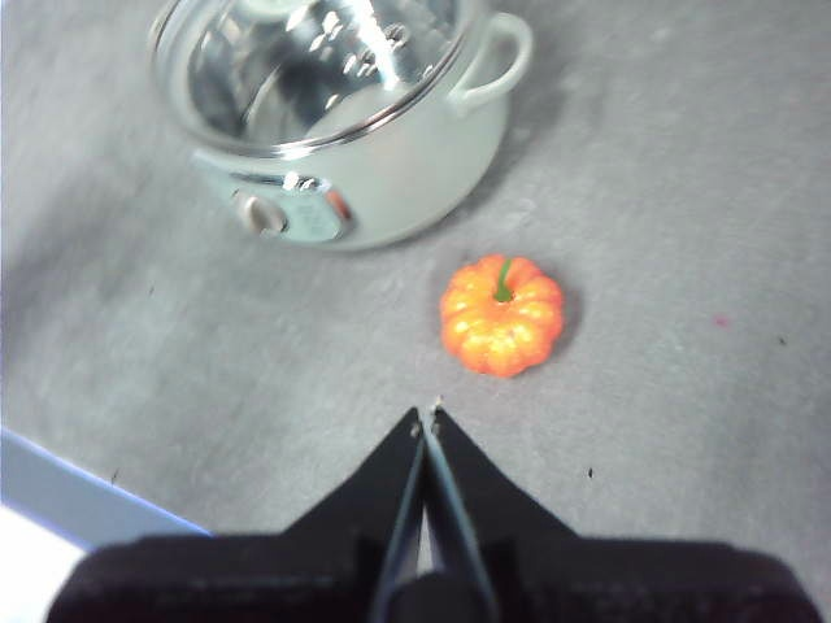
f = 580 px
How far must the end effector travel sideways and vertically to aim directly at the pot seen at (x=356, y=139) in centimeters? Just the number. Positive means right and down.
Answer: [-4.1, -4.0]
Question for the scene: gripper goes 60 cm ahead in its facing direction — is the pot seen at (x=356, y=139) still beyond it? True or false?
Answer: false
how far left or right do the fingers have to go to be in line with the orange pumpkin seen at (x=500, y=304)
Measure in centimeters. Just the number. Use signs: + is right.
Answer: +4.9
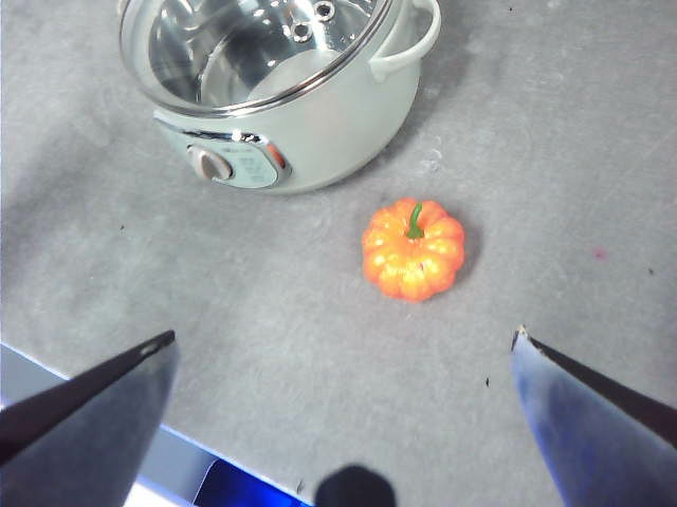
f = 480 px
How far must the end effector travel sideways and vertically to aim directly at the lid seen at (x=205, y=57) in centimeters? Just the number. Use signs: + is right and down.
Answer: [-14.2, -8.1]
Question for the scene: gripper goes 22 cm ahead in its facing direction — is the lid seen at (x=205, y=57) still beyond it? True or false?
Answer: true
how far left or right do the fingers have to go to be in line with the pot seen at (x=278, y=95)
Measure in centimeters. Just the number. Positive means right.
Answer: -4.7
